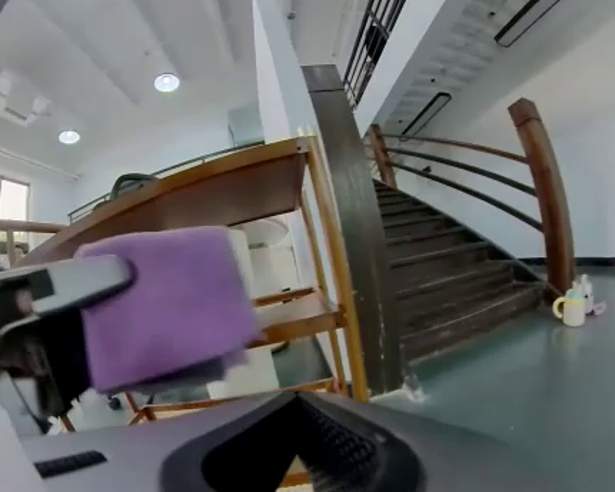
- How far is the staircase located at (454, 281) from where the picture was taken in inches? If something is missing from the image, reply 'missing'.
= 42.0
- At which pixel can you see the cloth, and how far away, in inches? If something is missing from the image, reply 'missing'.
= (163, 306), 6.0in
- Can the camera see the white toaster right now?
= nope
